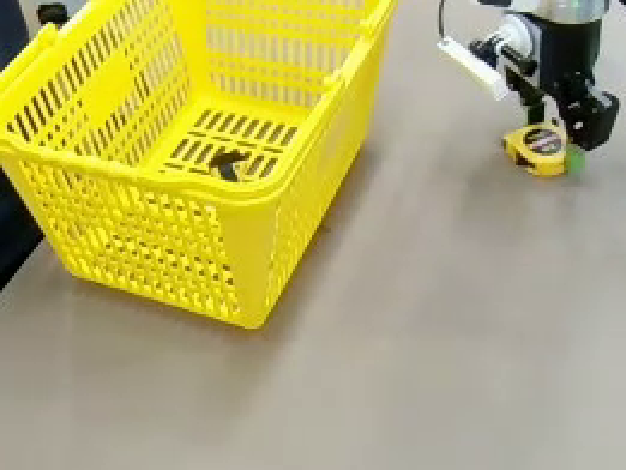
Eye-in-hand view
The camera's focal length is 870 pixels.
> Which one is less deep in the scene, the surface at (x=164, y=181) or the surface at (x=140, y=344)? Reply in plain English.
The surface at (x=164, y=181), by the look of it.
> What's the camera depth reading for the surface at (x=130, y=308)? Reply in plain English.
Around 72.4 centimeters.
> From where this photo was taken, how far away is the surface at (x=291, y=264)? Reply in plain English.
Looks like 71.0 centimeters.
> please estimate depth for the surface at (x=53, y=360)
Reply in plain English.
68.5 centimeters, roughly.
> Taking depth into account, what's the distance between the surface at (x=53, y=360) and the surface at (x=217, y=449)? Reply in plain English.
Looks like 16.4 centimeters.
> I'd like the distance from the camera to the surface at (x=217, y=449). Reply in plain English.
Somewhere near 62.8 centimeters.
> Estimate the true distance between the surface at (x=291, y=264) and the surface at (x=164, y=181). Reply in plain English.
About 18.1 centimeters, straight-line.
